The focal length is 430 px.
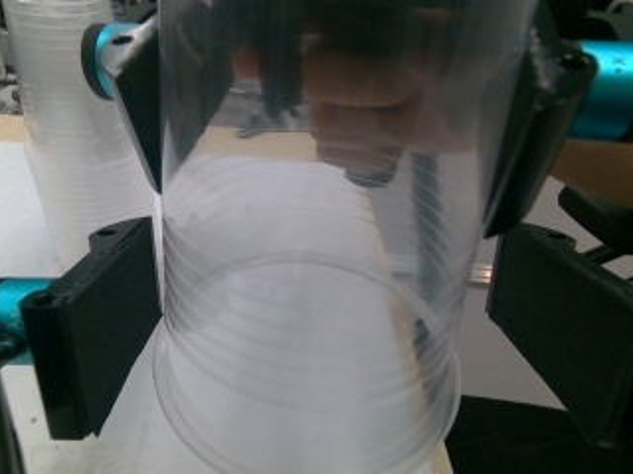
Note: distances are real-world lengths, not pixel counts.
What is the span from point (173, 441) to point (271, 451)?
0.142 meters

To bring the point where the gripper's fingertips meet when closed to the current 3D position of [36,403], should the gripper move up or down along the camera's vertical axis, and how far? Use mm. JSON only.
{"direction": "down", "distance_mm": 80}

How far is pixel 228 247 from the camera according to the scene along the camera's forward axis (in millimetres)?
76

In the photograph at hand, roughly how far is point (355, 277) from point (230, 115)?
3.5cm

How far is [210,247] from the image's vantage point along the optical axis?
7.7cm

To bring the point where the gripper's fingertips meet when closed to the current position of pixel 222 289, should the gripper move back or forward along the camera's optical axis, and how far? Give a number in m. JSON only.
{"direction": "back", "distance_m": 0.034}

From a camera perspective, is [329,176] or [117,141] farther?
[117,141]

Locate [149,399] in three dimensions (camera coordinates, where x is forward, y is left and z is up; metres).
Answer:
(0.220, 0.089, -0.087)

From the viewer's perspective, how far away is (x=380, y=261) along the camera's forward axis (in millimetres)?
78

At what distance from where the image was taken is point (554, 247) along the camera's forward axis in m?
0.090

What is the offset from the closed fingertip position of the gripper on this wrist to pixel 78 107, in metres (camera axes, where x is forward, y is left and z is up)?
(0.100, 0.126, 0.074)

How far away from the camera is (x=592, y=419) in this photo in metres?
0.079

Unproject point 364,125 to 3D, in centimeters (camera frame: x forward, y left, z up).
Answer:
(6.5, -0.7, 1.7)

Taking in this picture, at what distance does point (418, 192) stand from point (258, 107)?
1.17 inches

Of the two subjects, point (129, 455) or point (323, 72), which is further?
point (129, 455)

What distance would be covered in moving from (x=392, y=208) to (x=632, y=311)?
41 mm

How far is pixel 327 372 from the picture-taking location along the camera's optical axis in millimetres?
85

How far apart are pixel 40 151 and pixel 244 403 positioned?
212 mm

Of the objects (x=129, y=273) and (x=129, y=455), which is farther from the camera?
(x=129, y=455)

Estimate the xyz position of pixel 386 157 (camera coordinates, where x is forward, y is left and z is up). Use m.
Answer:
(0.068, -0.011, 0.013)

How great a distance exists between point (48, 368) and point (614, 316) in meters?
0.094

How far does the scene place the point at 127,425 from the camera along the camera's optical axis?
8.16 inches

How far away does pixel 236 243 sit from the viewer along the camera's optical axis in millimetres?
75

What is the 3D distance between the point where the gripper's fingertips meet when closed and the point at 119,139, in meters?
0.179

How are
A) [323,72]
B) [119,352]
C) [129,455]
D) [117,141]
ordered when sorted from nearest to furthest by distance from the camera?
[323,72]
[119,352]
[129,455]
[117,141]

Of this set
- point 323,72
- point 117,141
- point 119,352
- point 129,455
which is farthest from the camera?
point 117,141

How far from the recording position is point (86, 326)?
0.070 m
